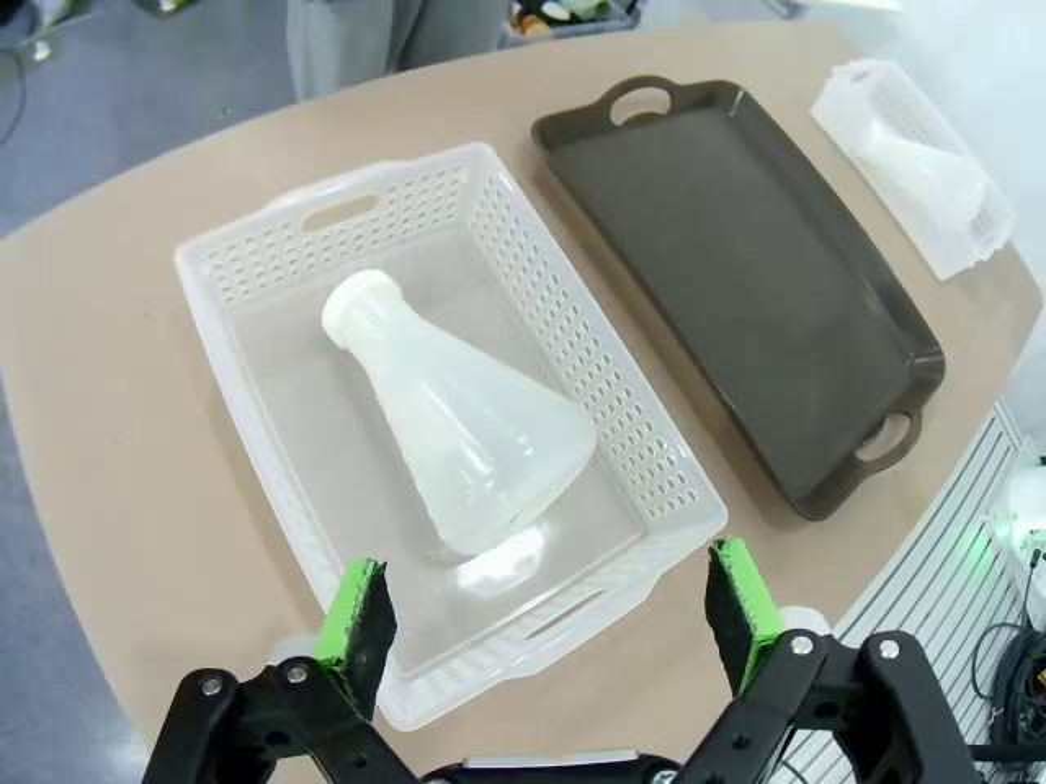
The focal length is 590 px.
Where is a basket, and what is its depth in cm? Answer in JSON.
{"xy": [445, 221], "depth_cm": 41.3}
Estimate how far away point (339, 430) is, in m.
0.36
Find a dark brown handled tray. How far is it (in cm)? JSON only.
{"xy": [746, 252], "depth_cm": 49.2}
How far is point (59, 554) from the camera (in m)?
0.28
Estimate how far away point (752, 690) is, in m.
0.08
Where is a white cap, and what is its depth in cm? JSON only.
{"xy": [368, 285], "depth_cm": 33.8}
